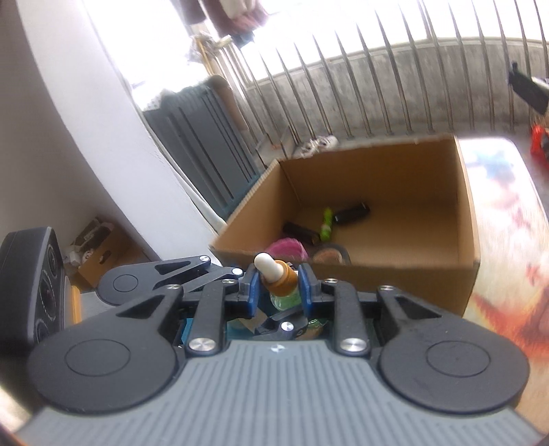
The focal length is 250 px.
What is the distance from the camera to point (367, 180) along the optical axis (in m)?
0.418

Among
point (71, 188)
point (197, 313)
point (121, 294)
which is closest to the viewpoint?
point (197, 313)

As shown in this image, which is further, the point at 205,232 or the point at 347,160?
the point at 205,232

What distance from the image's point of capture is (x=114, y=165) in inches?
33.91

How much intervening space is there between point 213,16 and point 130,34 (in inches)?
38.29

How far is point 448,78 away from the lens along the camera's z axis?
3.770ft

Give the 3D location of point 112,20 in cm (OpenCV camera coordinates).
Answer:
(-124.2, -141.5, 119.5)

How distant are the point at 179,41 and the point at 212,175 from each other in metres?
1.444

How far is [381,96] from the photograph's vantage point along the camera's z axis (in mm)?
1497

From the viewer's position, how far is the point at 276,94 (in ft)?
6.244

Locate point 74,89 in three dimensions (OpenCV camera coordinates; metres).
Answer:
(-0.792, -0.469, 0.671)

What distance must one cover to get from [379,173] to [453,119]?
1.443 meters

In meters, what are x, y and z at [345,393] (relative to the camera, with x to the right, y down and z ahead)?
(0.014, 0.039, 0.042)

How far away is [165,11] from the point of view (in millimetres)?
1582

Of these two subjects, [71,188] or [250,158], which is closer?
[71,188]

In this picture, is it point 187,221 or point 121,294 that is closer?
point 121,294

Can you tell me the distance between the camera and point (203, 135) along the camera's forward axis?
1.288m

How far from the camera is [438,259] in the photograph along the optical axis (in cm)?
29.9

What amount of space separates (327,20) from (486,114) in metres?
1.194

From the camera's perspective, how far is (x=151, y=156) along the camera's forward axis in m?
1.003

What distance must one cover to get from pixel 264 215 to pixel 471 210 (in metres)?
0.319

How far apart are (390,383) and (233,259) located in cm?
29.8

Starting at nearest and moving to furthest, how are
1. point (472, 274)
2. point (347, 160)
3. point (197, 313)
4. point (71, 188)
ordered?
point (197, 313) < point (472, 274) < point (347, 160) < point (71, 188)
